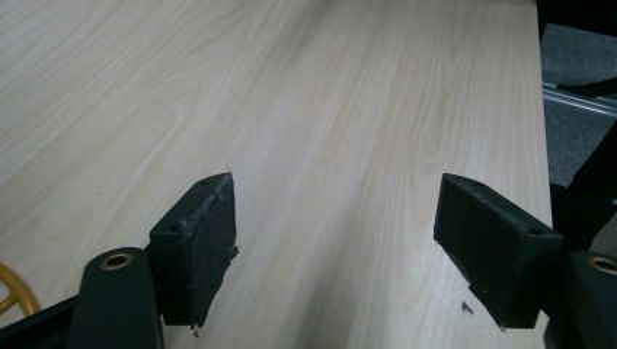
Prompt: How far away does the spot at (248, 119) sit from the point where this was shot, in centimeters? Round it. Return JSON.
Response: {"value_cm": 20}

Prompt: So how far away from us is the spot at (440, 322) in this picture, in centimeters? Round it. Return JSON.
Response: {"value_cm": 14}

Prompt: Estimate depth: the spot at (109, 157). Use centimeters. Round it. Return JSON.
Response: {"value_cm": 19}

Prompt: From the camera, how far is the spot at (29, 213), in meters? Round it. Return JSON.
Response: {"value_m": 0.16}

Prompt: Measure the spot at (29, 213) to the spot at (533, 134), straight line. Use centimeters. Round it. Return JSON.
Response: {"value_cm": 30}

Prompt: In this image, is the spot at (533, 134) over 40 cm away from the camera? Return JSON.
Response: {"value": false}

